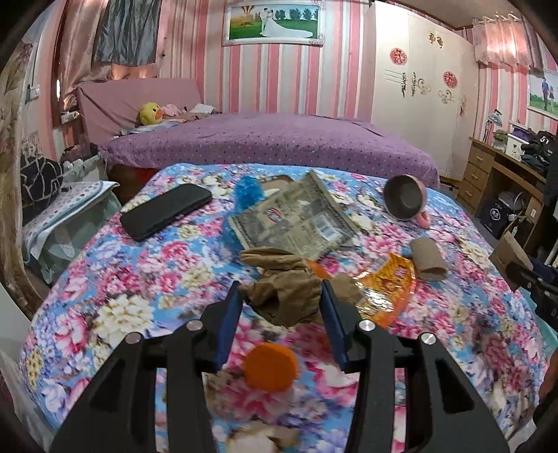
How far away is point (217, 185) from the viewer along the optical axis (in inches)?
15.41

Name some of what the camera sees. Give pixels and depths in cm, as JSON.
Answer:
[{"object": "black phone", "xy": [166, 211], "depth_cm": 29.7}, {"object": "crumpled brown paper wad", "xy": [284, 296], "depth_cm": 10.4}, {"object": "orange cap", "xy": [270, 366], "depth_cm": 12.9}, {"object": "blue crumpled bag", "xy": [248, 190], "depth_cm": 26.1}, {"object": "floral bed cover", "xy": [140, 279], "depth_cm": 20.0}, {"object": "grey printed bag", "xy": [296, 223], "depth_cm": 24.8}]

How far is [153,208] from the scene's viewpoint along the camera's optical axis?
30.0 cm

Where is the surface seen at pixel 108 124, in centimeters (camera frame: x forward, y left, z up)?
(110.3, 130.5, 80.3)

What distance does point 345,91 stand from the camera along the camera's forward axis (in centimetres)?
234.6

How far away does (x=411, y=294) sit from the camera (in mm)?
196

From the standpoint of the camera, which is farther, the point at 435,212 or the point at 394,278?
the point at 435,212

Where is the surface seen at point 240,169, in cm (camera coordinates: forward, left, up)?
(46.0, 8.6, 13.2)

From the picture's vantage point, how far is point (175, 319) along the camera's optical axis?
0.548 ft

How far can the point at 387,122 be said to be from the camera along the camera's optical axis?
197.0 cm

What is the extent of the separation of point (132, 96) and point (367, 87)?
2.545 m

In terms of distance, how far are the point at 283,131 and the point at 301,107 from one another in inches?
73.30

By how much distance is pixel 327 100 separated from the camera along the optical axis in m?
2.460

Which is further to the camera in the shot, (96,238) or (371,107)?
(371,107)

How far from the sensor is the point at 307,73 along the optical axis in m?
2.270

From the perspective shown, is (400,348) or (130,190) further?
(130,190)

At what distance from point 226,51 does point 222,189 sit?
299.9cm

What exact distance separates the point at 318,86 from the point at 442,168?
1.952m
